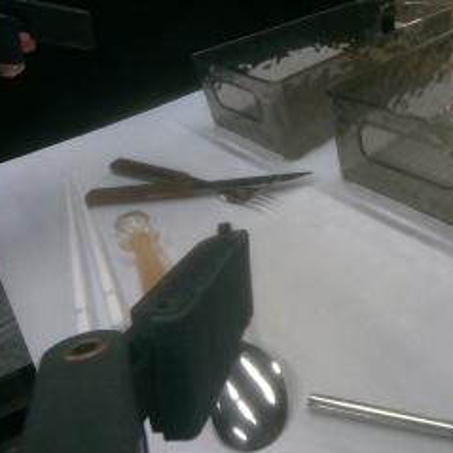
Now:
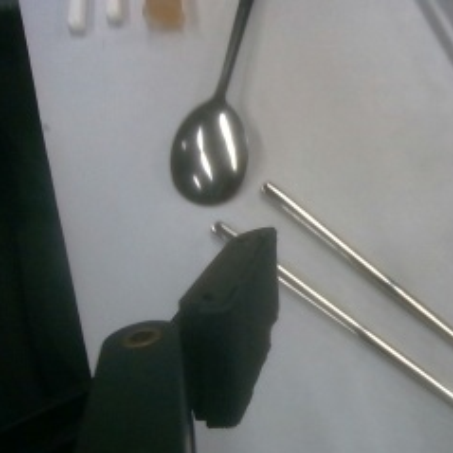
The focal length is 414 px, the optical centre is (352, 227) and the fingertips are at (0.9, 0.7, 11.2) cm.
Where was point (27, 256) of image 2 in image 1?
out of view
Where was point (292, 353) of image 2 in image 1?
out of view
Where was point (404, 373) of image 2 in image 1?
out of view
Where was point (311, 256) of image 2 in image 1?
[380, 443]
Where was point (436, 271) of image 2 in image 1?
out of view
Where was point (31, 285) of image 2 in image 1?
out of view
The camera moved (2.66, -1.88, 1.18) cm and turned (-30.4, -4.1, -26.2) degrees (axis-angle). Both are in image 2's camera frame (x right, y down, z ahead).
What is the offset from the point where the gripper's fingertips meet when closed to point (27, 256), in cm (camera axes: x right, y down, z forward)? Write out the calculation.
Same point in image 1: out of view, so can't triangulate
Depth by eye ~ 20.8 cm
Right of the camera ~ -16.5 cm
Down from the camera ~ 1.5 cm
From the fingertips = (right, down, depth) - fingertips = (-16.5, 1.5, 20.8) - (0.9, 0.7, 11.2) = (-17.4, 0.8, 9.6) cm
Would the fingertips close on that exact spot? no
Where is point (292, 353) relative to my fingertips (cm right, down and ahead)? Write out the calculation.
Same point in image 1: out of view, so can't triangulate
Depth by eye ~ 17.9 cm
Right of the camera = (x - centre x) * depth / focal length = (292 - 352) * 17.9 / 414 = -2.6 cm
Down from the camera = (y - centre y) * depth / focal length = (353 - 227) * 17.9 / 414 = 5.4 cm
From the fingertips = (right, down, depth) - fingertips = (-2.6, 5.4, 17.9) - (0.9, 0.7, 11.2) = (-3.5, 4.7, 6.7) cm
Would the fingertips close on that exact spot? no
